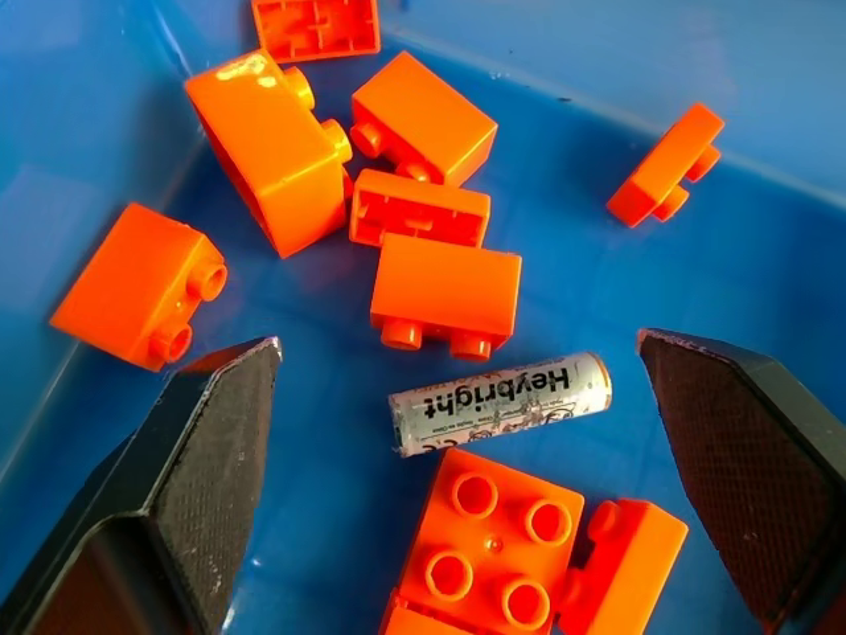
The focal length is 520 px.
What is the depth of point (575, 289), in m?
0.135
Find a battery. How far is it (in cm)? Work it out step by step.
Pixel: (500, 402)
Endpoints: (394, 426), (609, 377)
Size in pixels = √((609 - 394)² + (426 - 377)²) = 221 px
Physical size ≈ 4.8 cm
Depth = focal length × physical size / size in pixels = 520 × 4.8 / 221 = 11.3 cm
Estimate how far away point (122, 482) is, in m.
0.058
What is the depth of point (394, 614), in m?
0.098
